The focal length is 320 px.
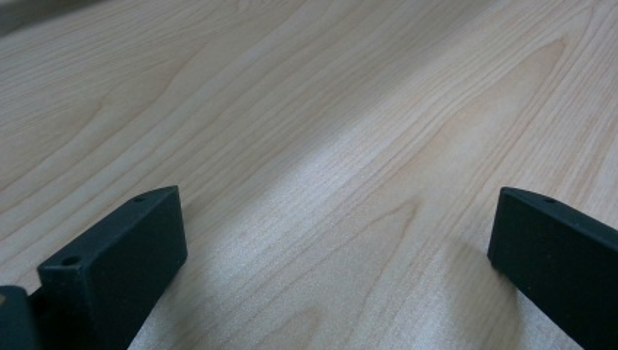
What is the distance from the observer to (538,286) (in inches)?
2.95

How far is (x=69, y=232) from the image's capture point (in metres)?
0.098

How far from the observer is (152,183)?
0.121 meters

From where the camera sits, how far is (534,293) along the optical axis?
0.250ft

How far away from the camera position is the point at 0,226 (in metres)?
0.110

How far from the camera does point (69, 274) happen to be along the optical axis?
2.05 inches
